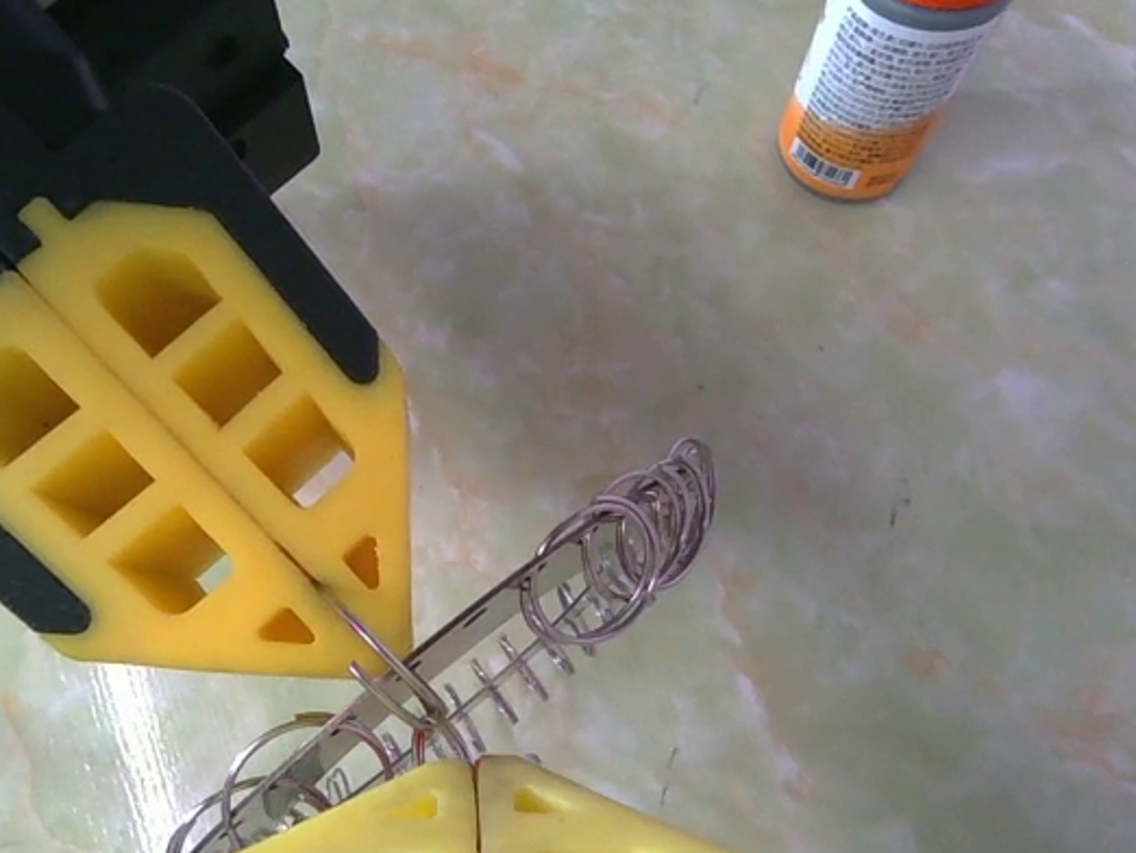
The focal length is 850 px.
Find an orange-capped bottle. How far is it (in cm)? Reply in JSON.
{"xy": [888, 53], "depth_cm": 26.5}
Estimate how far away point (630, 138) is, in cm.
35.1
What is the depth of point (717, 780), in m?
0.265
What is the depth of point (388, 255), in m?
0.341
